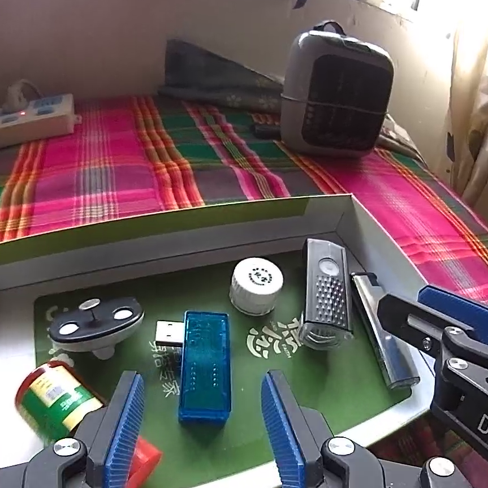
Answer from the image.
Input: If I'm facing the camera, should I look to my right or left of the red-capped bottle located at 60,402 to find the white cap located at 254,283?
Output: Left
Input: Would you advise leaving a smaller empty area for the black remote than for the grey heater on a desk?
Output: Yes
Input: If the wrist camera were aimed at the white cap located at 254,283, which way should it pan to aim at the grey heater, left or right?
Output: Right
Input: Would the grey heater be on the left or right hand side of a person facing the camera head-on?
Output: Left
Input: From the camera's view, the red-capped bottle located at 60,402 is not on which side of the black remote: right or left?
Output: Right
Input: If they were exactly equal in size, which would fill more of the frame: the white cap located at 254,283 or the grey heater?
Output: The white cap
